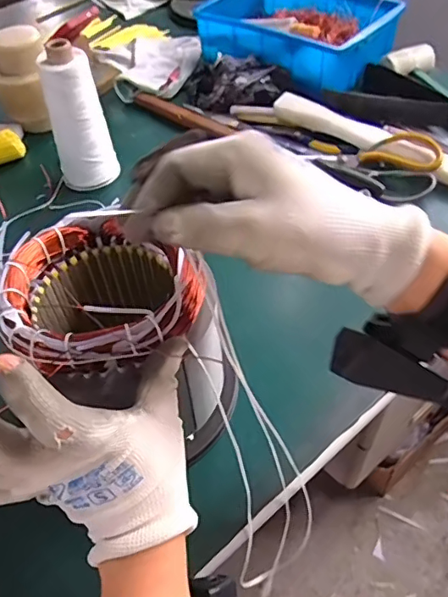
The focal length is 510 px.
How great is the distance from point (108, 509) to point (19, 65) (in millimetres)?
688

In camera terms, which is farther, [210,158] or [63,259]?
[63,259]

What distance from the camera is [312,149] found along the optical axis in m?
0.732

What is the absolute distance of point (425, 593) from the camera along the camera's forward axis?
103.5 centimetres

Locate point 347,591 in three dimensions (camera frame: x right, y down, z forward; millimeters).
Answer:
(256, 607, 1034)

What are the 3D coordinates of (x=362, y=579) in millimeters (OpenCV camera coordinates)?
(289, 589, 1048)

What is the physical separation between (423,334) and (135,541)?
197 mm

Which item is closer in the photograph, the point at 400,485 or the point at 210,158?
the point at 210,158

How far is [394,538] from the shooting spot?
1.108 metres

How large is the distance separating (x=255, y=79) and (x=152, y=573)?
72.7cm

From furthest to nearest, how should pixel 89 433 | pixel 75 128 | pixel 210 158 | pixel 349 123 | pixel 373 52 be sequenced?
pixel 373 52
pixel 349 123
pixel 75 128
pixel 210 158
pixel 89 433

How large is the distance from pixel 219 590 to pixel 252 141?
0.268 metres

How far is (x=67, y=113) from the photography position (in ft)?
2.107

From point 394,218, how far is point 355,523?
1.043 meters

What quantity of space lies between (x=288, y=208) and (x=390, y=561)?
108.0 centimetres

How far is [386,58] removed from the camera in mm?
831

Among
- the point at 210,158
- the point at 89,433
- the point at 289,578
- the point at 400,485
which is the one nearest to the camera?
the point at 89,433

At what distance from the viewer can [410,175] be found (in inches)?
26.32

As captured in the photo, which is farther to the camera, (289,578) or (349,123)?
(289,578)

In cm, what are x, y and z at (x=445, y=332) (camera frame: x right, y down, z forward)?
(12.1, 1.9, 28.1)

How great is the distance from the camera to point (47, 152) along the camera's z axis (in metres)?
0.795

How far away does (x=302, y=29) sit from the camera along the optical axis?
0.800m

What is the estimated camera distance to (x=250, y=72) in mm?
811
